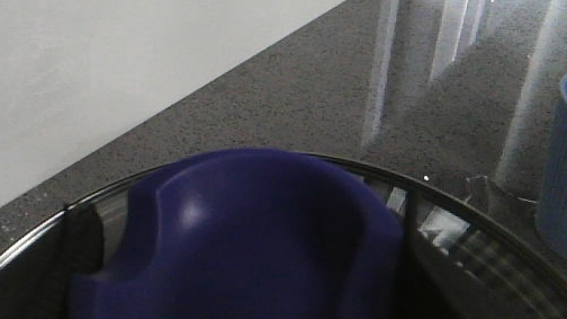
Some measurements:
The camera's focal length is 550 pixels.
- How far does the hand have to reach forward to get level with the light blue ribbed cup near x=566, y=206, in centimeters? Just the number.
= 15.7
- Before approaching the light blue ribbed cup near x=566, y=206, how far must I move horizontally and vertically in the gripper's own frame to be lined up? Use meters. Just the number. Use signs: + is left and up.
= -0.179, -0.093
